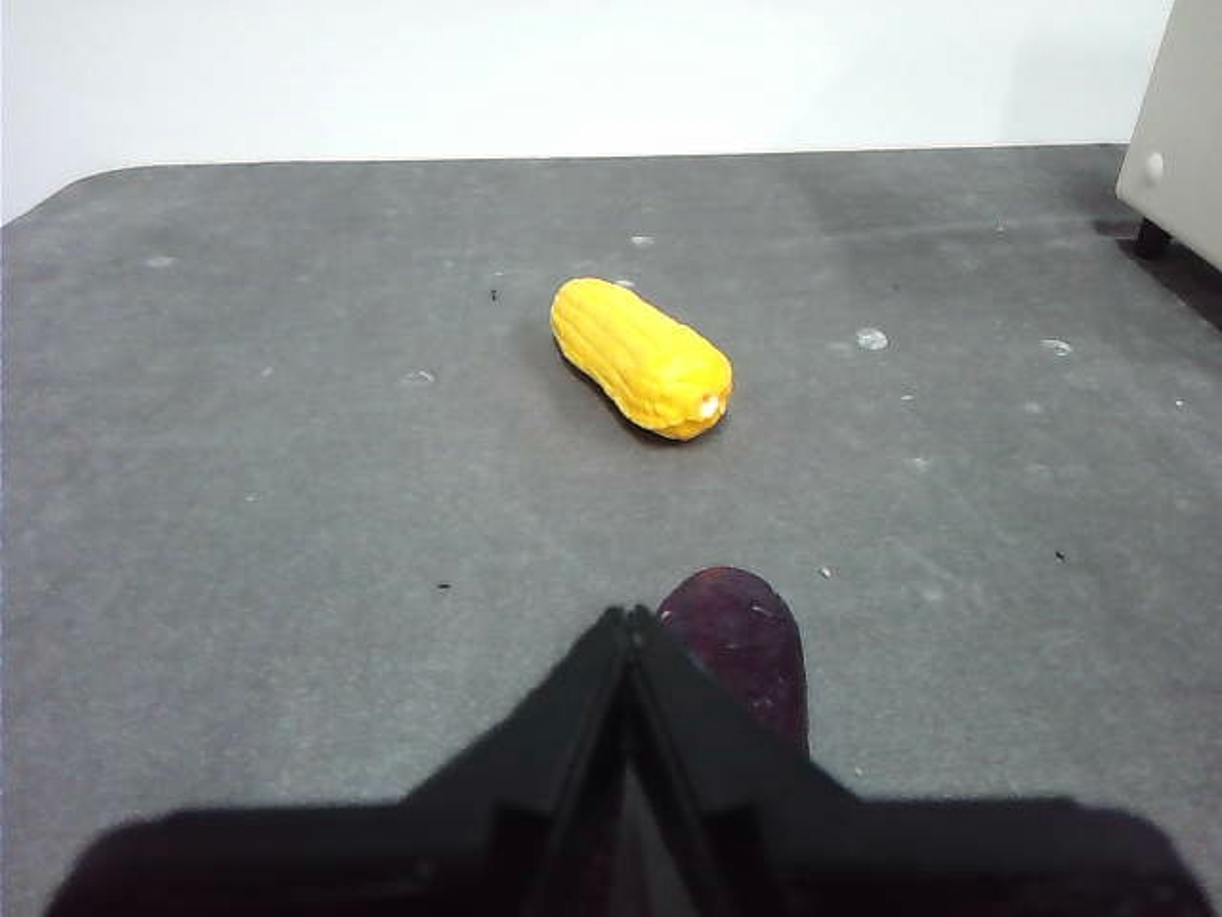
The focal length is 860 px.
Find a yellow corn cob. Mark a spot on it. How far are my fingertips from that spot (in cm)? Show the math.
Where the fingertips would meet: at (632, 668), depth ≈ 12.3 cm
Yellow corn cob: at (640, 356), depth ≈ 36.4 cm
Forward = object depth - fingertip depth = 36.4 - 12.3 = 24.1 cm
Right of the fingertips ≈ 0.6 cm
Down from the fingertips ≈ -7.3 cm
Total distance = √(forward² + right² + down²) = √(24.1² + 0.6² + (-7.3)²) = 25.2 cm
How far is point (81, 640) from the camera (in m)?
0.283
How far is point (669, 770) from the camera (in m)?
0.087
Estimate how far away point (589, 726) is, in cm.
9.2
